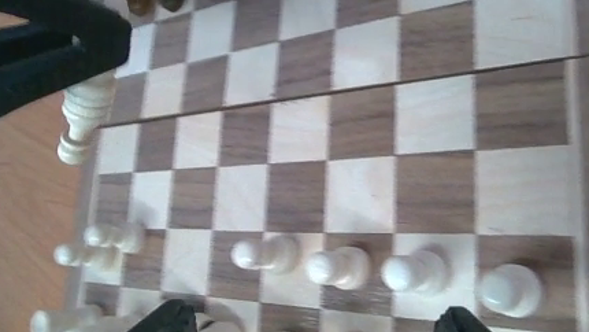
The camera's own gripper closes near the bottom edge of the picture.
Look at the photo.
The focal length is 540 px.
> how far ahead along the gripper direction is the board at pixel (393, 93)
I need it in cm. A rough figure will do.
approximately 13 centimetres
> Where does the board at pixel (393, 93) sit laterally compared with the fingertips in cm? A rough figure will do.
right 3 centimetres
